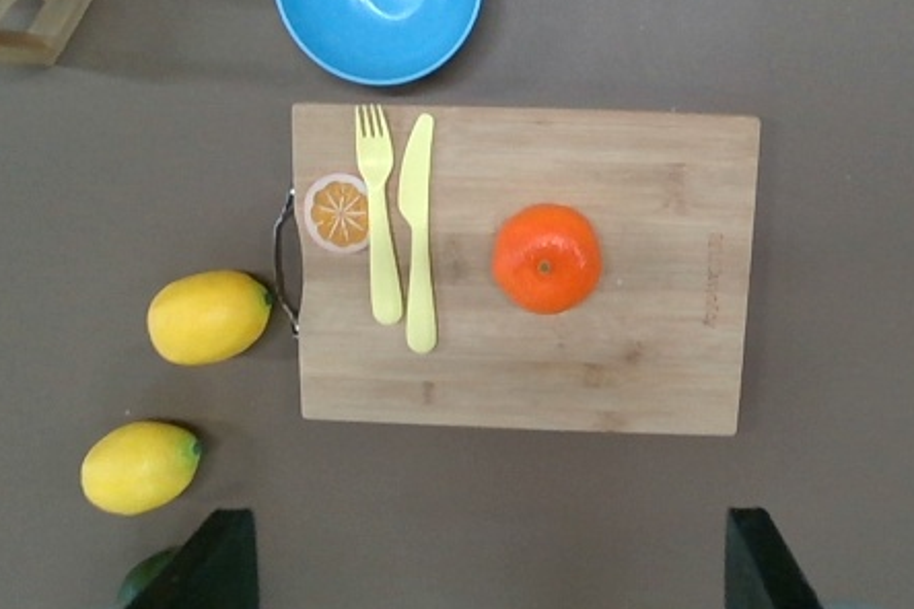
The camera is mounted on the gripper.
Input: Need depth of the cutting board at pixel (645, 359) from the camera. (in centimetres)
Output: 58.9 cm
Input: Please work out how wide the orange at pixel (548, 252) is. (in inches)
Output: 2.8 in
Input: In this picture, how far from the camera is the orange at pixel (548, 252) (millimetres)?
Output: 519 mm
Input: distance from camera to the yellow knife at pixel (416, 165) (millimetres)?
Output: 565 mm
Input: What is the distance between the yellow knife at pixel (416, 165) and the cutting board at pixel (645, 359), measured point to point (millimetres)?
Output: 218 mm
